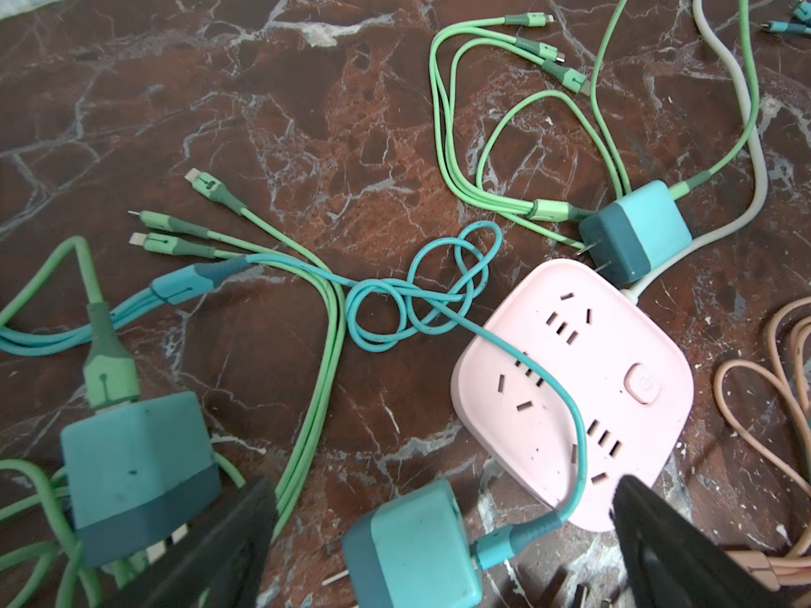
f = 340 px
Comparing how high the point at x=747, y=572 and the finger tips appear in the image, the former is lower.
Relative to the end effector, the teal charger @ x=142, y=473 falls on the left.
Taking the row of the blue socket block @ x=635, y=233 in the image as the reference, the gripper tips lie below it.
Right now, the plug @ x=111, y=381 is 128 millimeters from the gripper tips.
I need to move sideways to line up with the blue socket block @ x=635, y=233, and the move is 105 millimeters to the right.
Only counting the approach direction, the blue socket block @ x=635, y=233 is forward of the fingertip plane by 119 millimeters.
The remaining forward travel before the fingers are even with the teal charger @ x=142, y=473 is 20 millimeters.
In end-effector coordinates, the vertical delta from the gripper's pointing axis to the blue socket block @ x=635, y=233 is 35 millimeters up.
